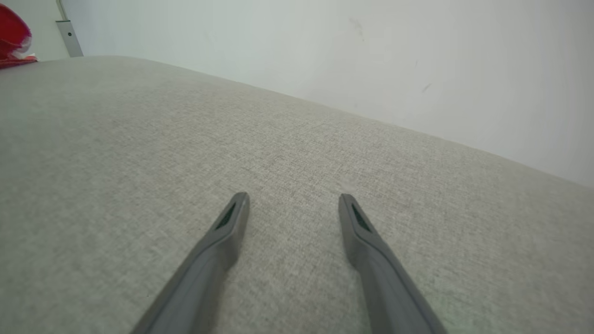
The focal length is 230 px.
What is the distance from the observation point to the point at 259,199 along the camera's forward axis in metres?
0.114

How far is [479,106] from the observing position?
387 millimetres

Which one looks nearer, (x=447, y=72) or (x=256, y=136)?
(x=256, y=136)

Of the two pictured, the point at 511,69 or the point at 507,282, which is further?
the point at 511,69

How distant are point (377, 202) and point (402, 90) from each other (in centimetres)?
39.9

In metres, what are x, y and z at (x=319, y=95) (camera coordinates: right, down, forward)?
(0.055, -0.165, 0.539)

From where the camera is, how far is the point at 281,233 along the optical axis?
3.90 inches

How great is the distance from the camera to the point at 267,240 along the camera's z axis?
0.096 m

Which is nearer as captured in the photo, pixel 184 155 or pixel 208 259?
pixel 208 259

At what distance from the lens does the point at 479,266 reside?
0.095 metres

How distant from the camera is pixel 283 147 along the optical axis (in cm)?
15.3

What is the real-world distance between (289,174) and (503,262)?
0.352 ft

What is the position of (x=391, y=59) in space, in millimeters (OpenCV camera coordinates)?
(177, -197, 419)

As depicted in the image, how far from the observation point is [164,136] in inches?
6.10

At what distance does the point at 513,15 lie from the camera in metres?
0.303

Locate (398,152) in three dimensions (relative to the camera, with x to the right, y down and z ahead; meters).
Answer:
(0.071, -0.009, 0.157)

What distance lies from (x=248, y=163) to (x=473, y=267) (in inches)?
4.72

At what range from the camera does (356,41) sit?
0.434 metres

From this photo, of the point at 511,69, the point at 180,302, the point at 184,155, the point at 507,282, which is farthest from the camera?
the point at 511,69

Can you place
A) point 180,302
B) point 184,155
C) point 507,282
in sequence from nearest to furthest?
point 180,302, point 507,282, point 184,155

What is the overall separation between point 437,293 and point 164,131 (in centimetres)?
18.1

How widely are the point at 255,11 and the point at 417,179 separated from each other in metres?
0.539

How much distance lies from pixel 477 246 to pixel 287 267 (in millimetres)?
88
